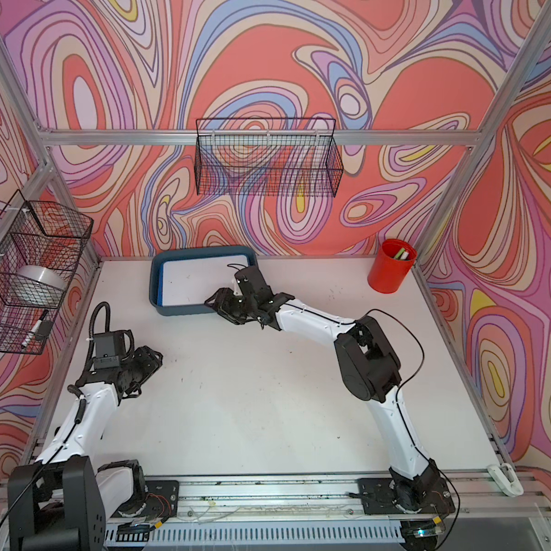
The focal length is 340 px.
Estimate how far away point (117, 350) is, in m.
0.700
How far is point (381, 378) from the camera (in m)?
0.597
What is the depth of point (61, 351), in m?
1.038
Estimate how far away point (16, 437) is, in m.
0.831
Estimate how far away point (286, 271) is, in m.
1.218
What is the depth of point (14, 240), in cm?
77.0
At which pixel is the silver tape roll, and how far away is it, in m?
(45, 283), 0.708 m
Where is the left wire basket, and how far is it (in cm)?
(11, 288), 71.6 cm
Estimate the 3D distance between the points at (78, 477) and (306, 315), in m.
0.465
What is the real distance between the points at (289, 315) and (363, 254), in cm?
69.1
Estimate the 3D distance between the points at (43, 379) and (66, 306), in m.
0.237
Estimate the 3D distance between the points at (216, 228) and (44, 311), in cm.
61.0
